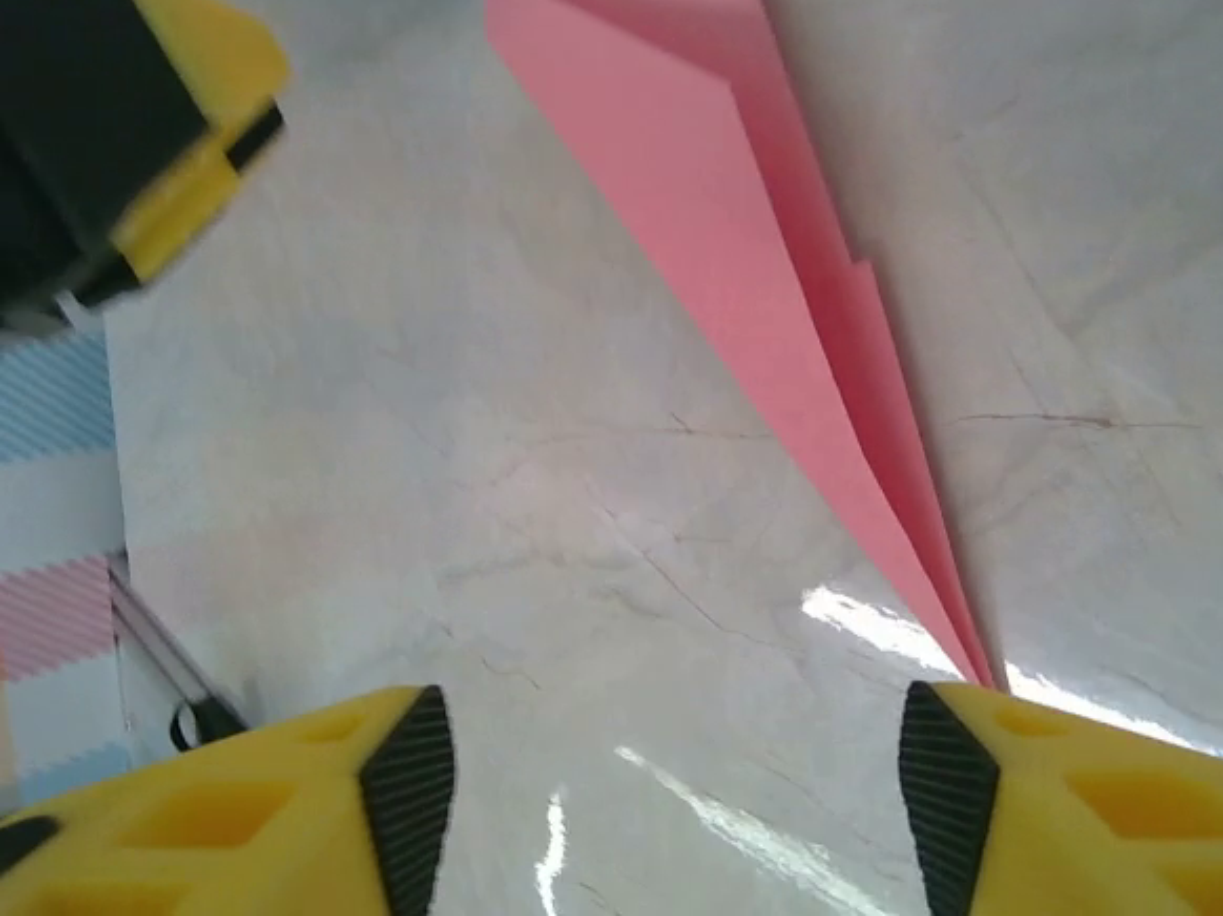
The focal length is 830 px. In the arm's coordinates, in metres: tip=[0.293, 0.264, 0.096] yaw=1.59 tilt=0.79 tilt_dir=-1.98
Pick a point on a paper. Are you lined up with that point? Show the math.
Paper: pixel (641, 49)
Going straight down, the gripper lands at: (994, 537)
Offset right in the picture ~ -0.090 m
Offset up in the picture ~ 0.107 m
Picture right, in the arm's axes = (cos(yaw), sin(yaw)) = (cos(1.59), sin(1.59)) = (-0.019, 1.000)
Picture up, in the arm's axes = (-sin(yaw), cos(yaw)) = (-1.000, -0.019)
Move = offset right * picture right + offset up * picture up = -0.090 * (-0.019, 1.000) + 0.107 * (-1.000, -0.019) = (-0.105, -0.092) m
New position = tip + move = (0.293, 0.264) + (-0.105, -0.092) = (0.188, 0.172) m
Length of the move = sqrt((-0.105)**2 + (-0.092)**2) = 0.140 m
Lined up (within 0.02 m)? 0.140 >= 0.02, so no
